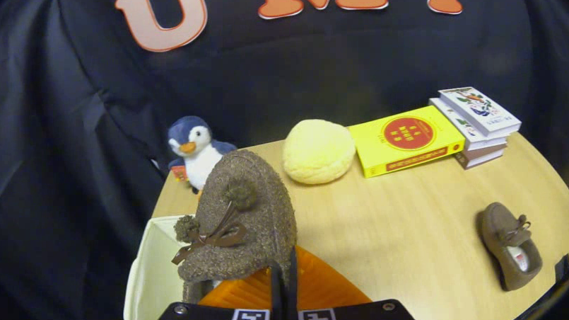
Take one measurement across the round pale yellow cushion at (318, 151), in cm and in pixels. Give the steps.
Physical span ≈ 15.9 cm
Edge pixels: (282, 151), (355, 151)
Span in the image = 355 - 282 = 73 px
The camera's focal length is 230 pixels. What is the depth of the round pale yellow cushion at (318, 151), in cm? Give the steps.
Depth = focal length × physical span / span in the image = 230 × 15.9 / 73 = 50.1 cm
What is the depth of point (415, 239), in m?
0.351
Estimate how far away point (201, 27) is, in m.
0.530
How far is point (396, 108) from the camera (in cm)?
70.6
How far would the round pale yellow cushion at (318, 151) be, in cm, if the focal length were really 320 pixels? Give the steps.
Depth = focal length × physical span / span in the image = 320 × 15.9 / 73 = 69.7 cm
